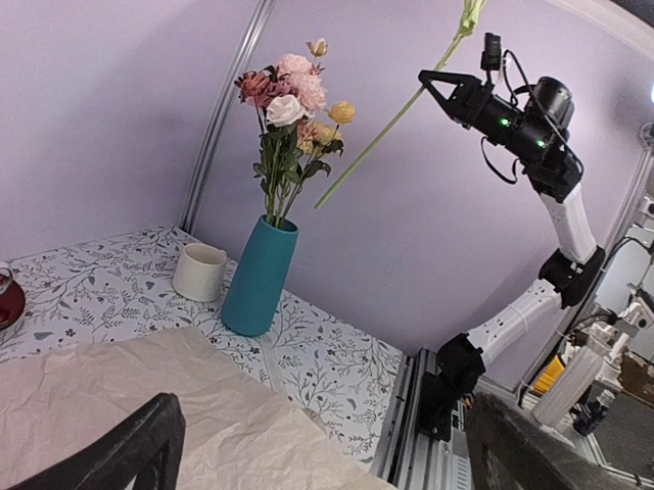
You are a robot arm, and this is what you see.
dist the vase at pixel (x=250, y=303) to the cream mug at pixel (x=200, y=265): 4.8 inches
camera range to the vase: 23.1 inches
the cream mug at pixel (x=200, y=265) depth estimate: 24.2 inches
the vase width across: 3.3 inches
